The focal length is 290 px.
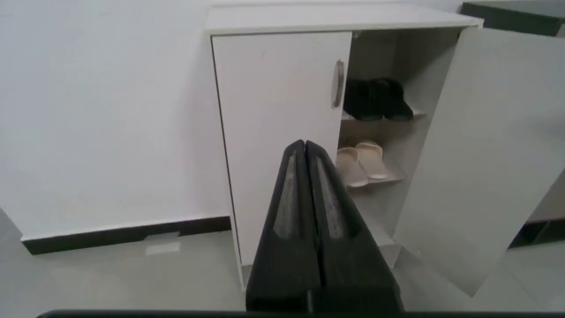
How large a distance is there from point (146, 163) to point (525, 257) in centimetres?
138.5

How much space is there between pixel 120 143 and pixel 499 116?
965mm

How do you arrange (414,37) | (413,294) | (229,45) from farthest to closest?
(413,294) > (414,37) > (229,45)

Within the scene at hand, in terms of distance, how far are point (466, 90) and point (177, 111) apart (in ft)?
2.41

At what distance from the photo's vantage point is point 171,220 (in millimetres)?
1068

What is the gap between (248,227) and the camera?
0.78 metres

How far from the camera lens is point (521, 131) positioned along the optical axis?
55.4 cm

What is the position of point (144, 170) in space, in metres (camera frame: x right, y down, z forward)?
(-0.442, 0.028, 0.926)

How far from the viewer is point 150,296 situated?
932mm

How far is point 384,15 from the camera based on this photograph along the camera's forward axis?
1.966 feet

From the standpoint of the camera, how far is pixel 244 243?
814 millimetres

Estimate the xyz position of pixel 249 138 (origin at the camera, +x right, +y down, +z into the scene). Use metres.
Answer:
(-0.068, -0.051, 0.613)

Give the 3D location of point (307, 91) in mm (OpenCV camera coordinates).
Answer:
(52, -142, 578)

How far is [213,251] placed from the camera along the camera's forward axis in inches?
41.65

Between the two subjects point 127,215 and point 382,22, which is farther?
point 127,215

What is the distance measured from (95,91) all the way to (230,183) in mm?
455

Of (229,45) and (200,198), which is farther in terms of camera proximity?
(200,198)

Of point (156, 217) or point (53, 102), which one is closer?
point (53, 102)

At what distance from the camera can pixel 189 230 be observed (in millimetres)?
1099

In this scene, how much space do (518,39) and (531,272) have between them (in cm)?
91.1

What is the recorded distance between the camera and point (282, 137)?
24.66 inches

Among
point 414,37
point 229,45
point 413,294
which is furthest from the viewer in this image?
point 413,294

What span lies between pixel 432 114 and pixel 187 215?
86.3 cm
